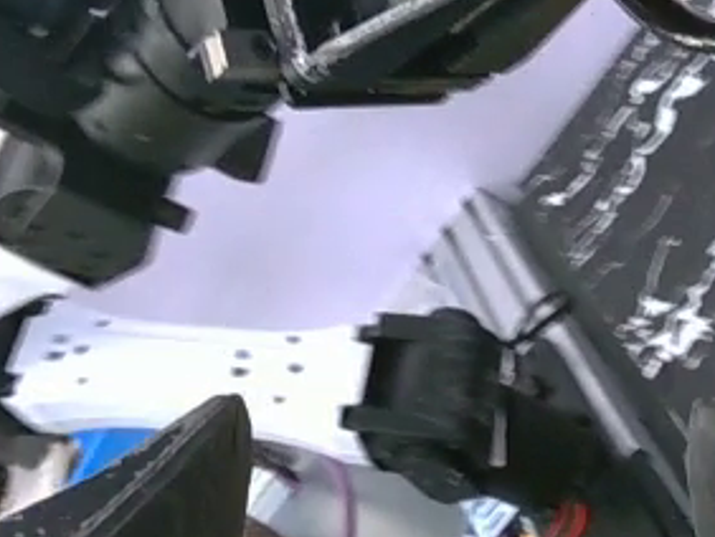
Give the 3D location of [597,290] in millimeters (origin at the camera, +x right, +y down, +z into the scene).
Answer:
(155, 14, 628)

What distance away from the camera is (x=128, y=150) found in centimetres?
31.7

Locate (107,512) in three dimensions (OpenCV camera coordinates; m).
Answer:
(-0.024, 0.024, 0.101)

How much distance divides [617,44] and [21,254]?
50.9 centimetres

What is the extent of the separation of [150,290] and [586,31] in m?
0.40

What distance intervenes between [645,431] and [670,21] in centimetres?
40.2

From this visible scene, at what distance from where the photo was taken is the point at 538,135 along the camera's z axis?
777 mm

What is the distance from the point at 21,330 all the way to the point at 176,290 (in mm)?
296

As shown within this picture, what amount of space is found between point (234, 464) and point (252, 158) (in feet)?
0.74

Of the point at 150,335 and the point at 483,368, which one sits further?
the point at 150,335

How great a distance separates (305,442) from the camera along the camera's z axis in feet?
1.68

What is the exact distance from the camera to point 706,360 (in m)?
0.52

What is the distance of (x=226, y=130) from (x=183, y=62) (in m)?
0.03

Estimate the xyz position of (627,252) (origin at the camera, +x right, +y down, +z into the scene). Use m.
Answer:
(0.172, -0.011, 0.619)

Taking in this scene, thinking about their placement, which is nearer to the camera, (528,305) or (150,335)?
(150,335)

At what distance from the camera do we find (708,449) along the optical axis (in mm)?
128

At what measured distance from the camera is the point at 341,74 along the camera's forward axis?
0.712 feet

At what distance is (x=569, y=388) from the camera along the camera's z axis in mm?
602

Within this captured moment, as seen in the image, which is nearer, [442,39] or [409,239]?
[442,39]

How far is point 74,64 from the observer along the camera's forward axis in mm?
304

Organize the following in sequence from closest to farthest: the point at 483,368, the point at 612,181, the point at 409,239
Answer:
the point at 483,368, the point at 612,181, the point at 409,239

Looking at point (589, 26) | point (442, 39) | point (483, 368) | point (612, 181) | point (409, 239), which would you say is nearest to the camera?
point (442, 39)

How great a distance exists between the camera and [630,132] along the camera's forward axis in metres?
0.67
